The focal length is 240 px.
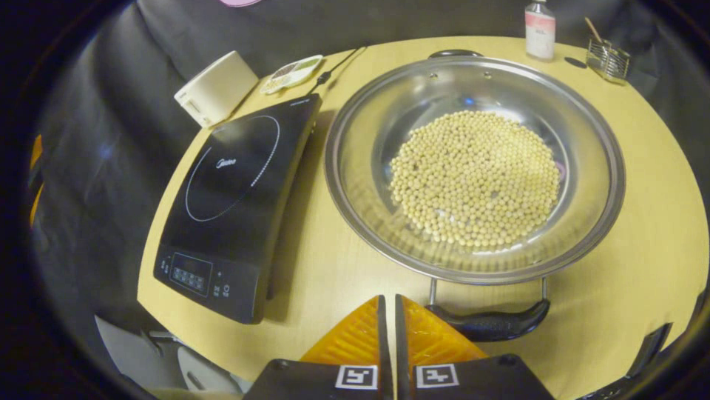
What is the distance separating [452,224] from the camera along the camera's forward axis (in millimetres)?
204

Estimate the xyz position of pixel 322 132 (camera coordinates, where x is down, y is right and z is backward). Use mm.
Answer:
(-120, -53, -360)

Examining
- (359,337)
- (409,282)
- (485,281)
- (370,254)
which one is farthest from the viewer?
(370,254)

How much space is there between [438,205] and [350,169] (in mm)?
94

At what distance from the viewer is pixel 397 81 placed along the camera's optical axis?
254mm

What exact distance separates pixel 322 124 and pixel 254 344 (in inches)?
14.76

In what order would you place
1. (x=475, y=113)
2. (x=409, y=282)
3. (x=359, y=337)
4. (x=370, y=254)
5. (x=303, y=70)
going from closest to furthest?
(x=359, y=337) < (x=409, y=282) < (x=370, y=254) < (x=475, y=113) < (x=303, y=70)

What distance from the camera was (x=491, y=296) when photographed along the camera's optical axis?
16.4cm

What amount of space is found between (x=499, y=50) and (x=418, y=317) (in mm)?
573

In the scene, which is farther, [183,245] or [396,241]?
[183,245]

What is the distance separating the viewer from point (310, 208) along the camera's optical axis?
11.18 inches

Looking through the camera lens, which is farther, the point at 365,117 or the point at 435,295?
the point at 365,117

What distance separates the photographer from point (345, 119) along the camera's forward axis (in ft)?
0.775

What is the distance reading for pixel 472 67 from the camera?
22.6 cm

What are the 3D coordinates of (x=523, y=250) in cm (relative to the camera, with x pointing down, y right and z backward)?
(4.8, 13.9, -15.8)

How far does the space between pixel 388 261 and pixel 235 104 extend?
598mm

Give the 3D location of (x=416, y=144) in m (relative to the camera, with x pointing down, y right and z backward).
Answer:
(-0.075, 0.072, -0.267)

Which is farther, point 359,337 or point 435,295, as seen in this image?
point 435,295

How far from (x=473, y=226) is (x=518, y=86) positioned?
205 mm

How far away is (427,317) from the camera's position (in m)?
0.108

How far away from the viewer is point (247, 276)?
201 millimetres

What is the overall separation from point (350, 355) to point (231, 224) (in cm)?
21.8

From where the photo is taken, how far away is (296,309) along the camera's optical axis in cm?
22.3
